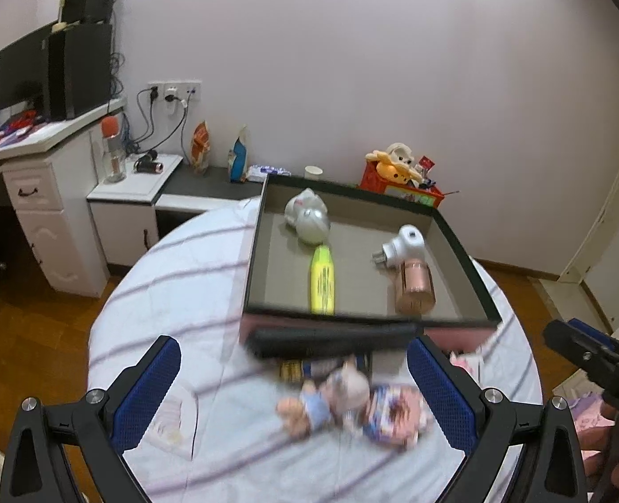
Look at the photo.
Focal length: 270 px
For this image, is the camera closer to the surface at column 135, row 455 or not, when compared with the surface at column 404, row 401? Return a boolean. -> true
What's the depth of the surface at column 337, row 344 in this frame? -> 0.20 m
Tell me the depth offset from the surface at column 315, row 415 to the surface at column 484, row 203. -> 1.23 m
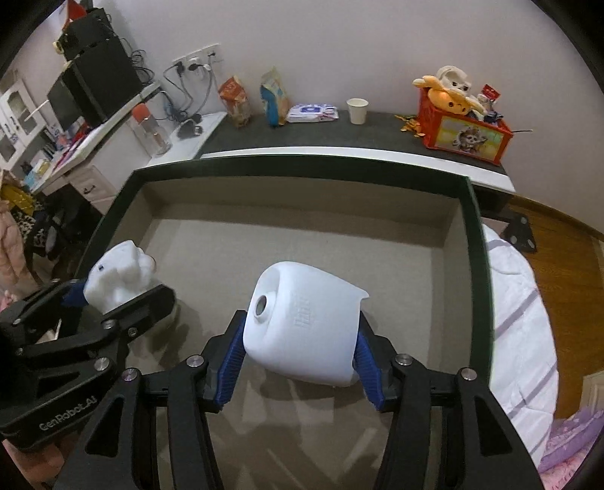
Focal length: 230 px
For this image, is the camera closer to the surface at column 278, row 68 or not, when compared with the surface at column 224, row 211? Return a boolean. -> false
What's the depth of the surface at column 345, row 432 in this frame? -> 0.11 m
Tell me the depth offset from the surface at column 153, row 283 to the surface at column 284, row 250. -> 0.03 m
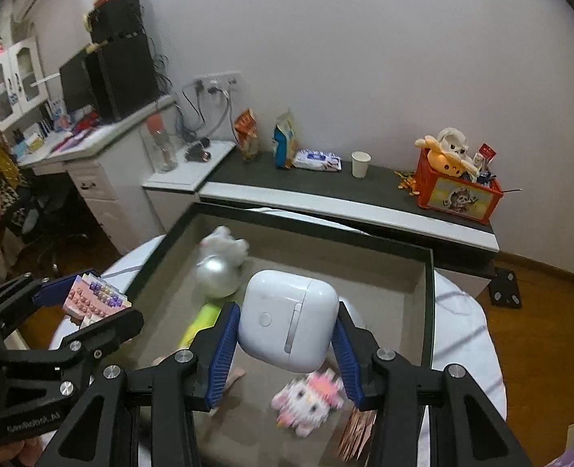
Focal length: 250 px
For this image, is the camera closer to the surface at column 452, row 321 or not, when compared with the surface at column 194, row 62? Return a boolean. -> true
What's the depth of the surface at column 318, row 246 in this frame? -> 0.27 m
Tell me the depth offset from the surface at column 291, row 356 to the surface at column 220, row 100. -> 0.88 m
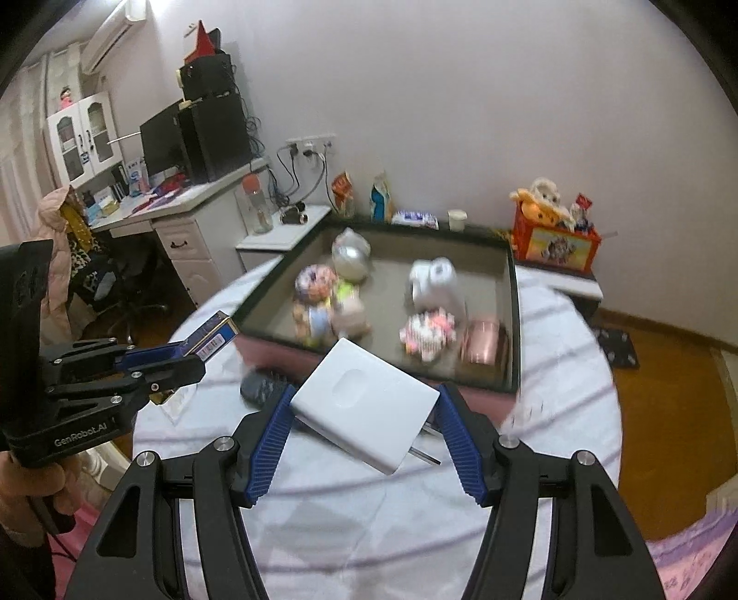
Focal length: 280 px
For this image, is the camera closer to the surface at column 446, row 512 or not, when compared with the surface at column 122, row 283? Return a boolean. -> true
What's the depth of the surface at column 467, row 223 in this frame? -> 1.13 m
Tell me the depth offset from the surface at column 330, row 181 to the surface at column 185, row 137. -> -0.37 m
